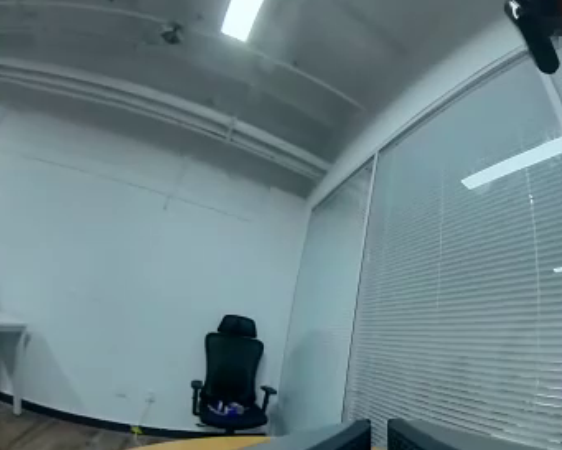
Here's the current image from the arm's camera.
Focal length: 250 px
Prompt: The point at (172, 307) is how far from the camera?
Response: Somewhere near 226.4 cm.

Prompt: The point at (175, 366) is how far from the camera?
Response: Somewhere near 206.1 cm.

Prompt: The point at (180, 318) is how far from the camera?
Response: Somewhere near 223.7 cm.

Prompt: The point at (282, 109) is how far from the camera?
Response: Somewhere near 302.9 cm.

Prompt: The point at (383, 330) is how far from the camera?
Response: Somewhere near 98.9 cm.

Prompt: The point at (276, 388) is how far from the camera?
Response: Somewhere near 209.8 cm.

